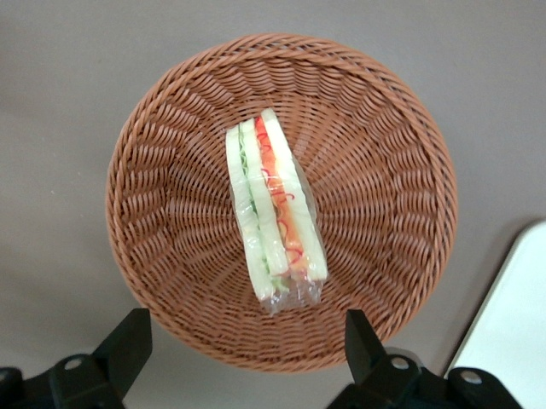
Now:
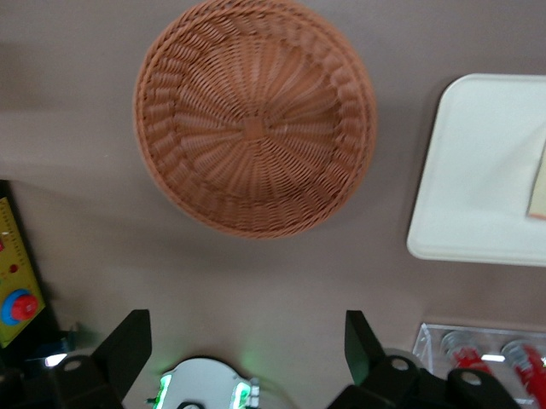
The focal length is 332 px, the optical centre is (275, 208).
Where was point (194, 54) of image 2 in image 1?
[228, 97]
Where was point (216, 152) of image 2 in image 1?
[212, 230]
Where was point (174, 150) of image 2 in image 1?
[154, 213]
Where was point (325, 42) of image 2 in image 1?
[410, 131]
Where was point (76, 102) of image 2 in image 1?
[37, 112]
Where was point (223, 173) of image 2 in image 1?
[213, 260]
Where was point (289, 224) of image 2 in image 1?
[289, 357]
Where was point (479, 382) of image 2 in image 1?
on the gripper
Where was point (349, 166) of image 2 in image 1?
[394, 298]
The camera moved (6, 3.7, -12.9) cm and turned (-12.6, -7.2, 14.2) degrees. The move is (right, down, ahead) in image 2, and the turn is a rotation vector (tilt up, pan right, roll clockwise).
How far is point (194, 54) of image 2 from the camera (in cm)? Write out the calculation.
In image 1: (228, 97)
Lens distortion: small
With the camera's turn undone = (228, 97) rotated by (12.6, 7.2, -14.2) degrees = (230, 23)
Disparity in x = 230 - 194 = 36 px
Pixels from centre = 230 - 275 = -45 px
Depth = (focal length * move right - pixels from centre * move ahead) / disparity = (332 * 6 - (-45) * (-12.9)) / 36 = (1992 - 580.5) / 36 = 1411.5 / 36 = 39.2 cm
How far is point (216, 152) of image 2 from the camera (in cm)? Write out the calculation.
In image 1: (212, 230)
Lens distortion: small
With the camera's turn undone = (212, 230) rotated by (12.6, 7.2, -14.2) degrees = (252, 167)
Disparity in x = 252 - 216 = 36 px
Pixels from centre = 252 - 275 = -23 px
Depth = (focal length * move right - pixels from centre * move ahead) / disparity = (332 * 6 - (-23) * (-12.9)) / 36 = (1992 - 296.7) / 36 = 1695.3 / 36 = 47.1 cm
